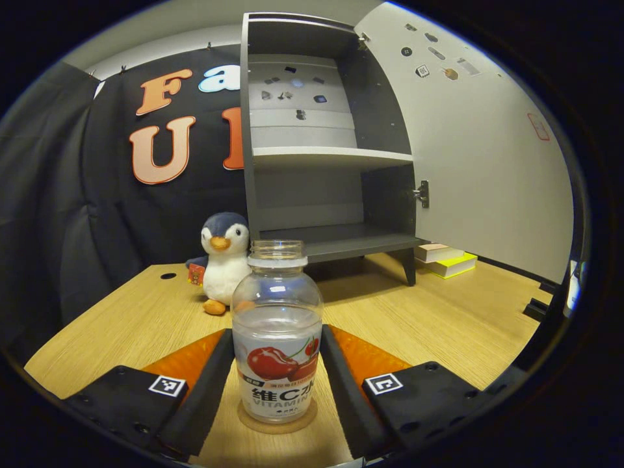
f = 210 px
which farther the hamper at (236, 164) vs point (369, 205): not found
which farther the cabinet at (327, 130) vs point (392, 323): cabinet at (327, 130)
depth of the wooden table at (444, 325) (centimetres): 29.7
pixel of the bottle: (277, 331)
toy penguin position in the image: (221, 260)
